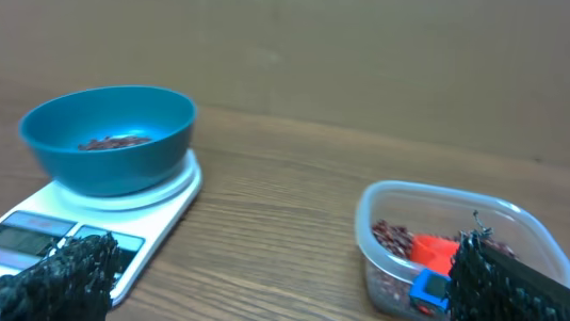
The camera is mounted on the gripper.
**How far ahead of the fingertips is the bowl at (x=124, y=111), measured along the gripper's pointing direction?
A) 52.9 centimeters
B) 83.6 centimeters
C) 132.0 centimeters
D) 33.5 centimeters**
D

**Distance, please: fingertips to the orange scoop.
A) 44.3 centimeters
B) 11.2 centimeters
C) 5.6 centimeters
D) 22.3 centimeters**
D

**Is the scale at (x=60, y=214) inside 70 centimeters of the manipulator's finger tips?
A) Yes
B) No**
A

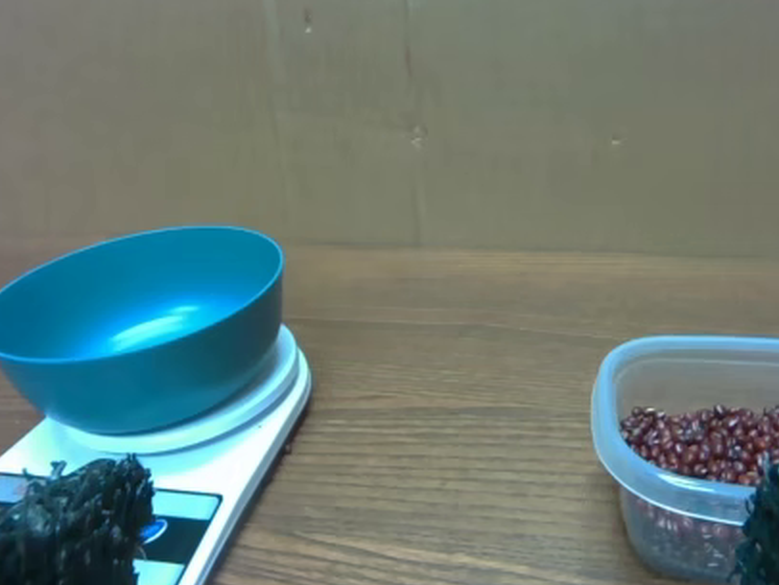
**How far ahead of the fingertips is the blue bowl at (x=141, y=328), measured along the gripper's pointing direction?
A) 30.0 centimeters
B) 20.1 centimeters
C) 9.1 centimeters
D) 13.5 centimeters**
A

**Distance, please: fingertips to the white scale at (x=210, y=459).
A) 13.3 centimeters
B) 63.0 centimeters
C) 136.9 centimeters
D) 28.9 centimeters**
D

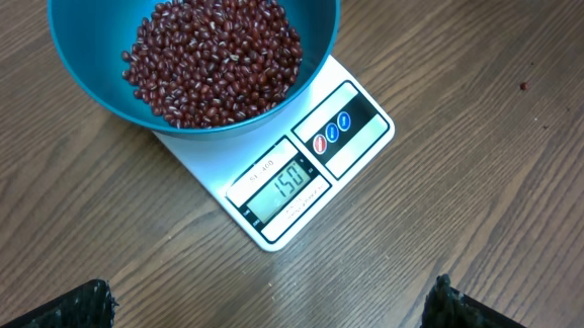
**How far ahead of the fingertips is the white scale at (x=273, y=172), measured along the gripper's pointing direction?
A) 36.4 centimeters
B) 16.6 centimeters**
B

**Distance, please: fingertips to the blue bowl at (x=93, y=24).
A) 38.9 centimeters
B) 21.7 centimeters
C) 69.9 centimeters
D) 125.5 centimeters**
B

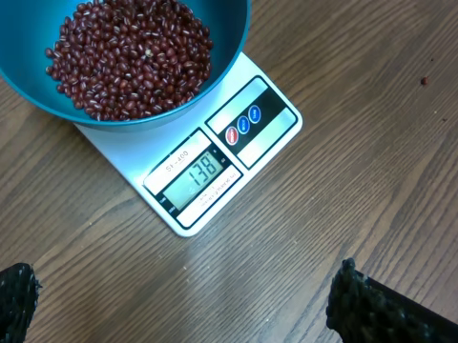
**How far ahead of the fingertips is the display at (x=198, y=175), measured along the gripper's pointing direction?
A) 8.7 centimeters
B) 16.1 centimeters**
B

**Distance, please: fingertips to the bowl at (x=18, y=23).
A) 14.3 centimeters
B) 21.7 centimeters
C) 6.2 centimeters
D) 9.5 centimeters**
B

